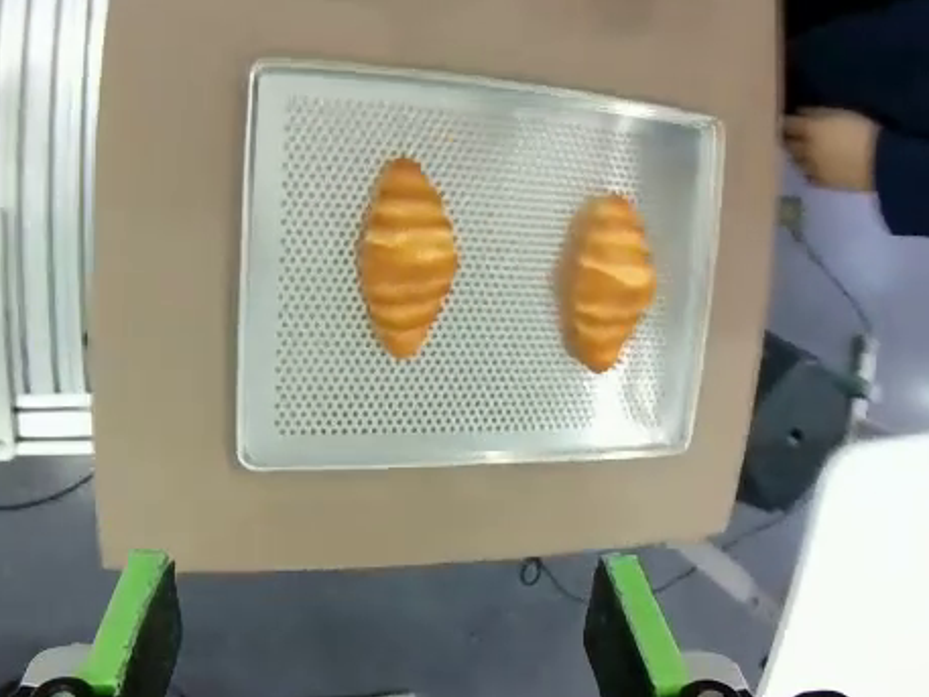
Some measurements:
(1) Tell me how wide the bread at (x=409, y=261) is.
Solution: The width of the bread at (x=409, y=261) is 7.0 cm.
(2) Estimate the physical length of the bread at (x=409, y=261) from the picture.
Solution: The length of the bread at (x=409, y=261) is about 14.5 cm.
(3) Give the depth of the bread at (x=409, y=261) relative to the camera.
Solution: In this image, the depth of the bread at (x=409, y=261) is roughly 51.3 cm.
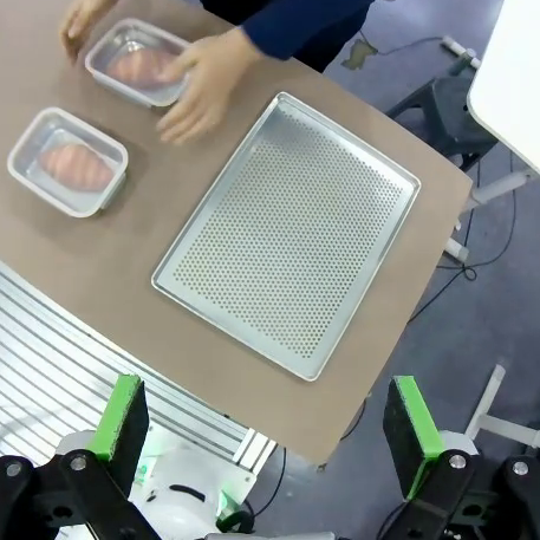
(4) Tell me how wide the perforated metal tray at (x=277, y=257) is.
Solution: The width of the perforated metal tray at (x=277, y=257) is 30.8 cm.
(5) Give the depth of the golden croissant-shaped bread at (x=77, y=167) relative to the camera.
Solution: In this image, the depth of the golden croissant-shaped bread at (x=77, y=167) is roughly 62.6 cm.
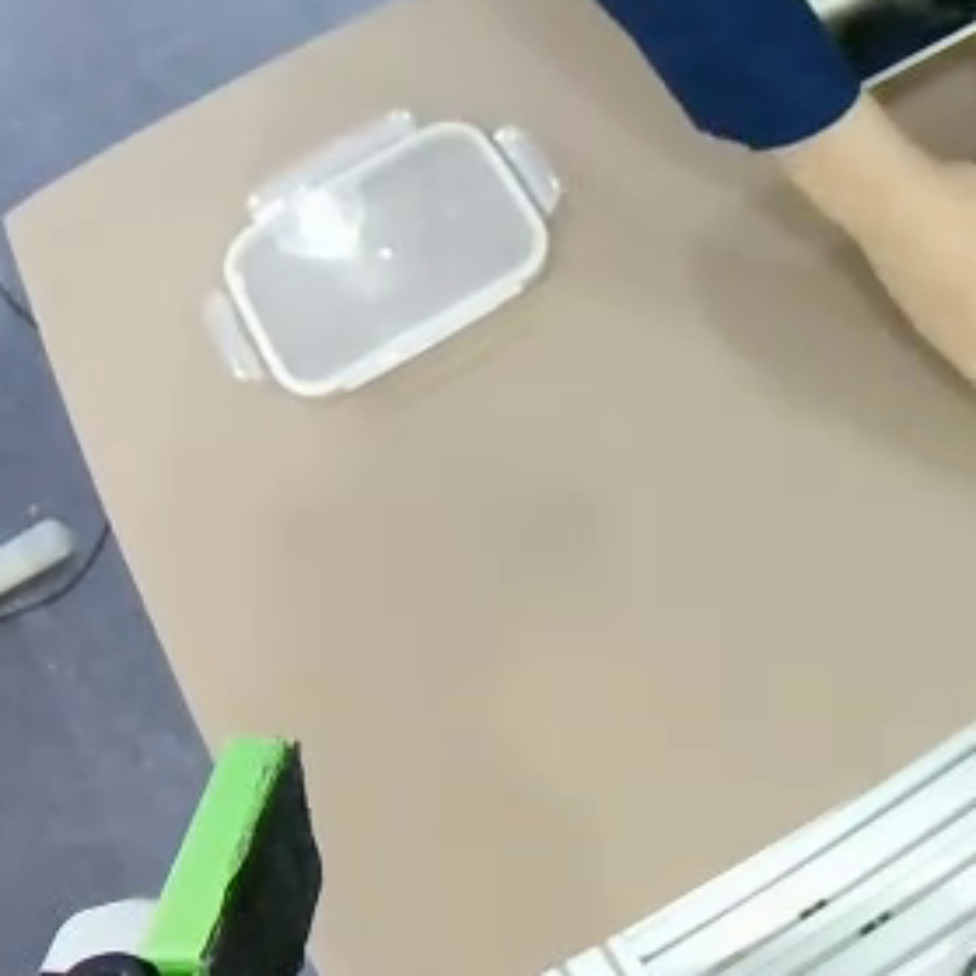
(6) Give the depth of the container at (x=404, y=232) relative to the camera.
Solution: In this image, the depth of the container at (x=404, y=232) is roughly 76.9 cm.
